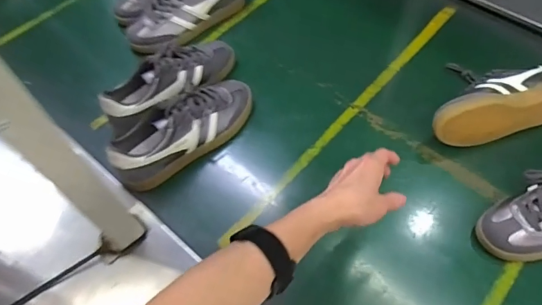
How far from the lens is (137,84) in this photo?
2.473 ft

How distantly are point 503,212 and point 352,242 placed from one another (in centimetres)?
23.0

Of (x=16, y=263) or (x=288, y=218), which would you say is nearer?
(x=288, y=218)

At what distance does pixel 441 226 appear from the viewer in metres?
0.646

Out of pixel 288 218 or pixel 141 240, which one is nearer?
pixel 288 218

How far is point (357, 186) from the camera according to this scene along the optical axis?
423 millimetres

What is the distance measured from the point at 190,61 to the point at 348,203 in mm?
462

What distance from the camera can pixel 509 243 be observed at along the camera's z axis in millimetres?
574

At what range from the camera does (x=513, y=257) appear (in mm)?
581

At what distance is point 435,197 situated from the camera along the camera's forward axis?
0.657 metres

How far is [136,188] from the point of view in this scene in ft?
2.252

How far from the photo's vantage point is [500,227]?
0.584m

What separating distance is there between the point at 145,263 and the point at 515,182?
652 millimetres

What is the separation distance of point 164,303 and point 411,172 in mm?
484

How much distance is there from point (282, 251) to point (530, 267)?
422mm

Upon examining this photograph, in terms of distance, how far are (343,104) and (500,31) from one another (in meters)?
0.395

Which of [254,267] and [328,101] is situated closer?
[254,267]

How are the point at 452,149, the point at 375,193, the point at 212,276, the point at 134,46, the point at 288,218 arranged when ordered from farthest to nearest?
the point at 134,46 → the point at 452,149 → the point at 375,193 → the point at 288,218 → the point at 212,276

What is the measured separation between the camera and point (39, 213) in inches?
38.01

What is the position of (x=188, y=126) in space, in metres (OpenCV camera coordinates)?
(-0.135, -0.042, 0.686)

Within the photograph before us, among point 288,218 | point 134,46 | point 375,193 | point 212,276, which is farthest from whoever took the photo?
point 134,46

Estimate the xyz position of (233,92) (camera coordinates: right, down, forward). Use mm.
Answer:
(-66, -106, 740)

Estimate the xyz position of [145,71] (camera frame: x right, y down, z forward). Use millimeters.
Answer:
(-217, -140, 731)
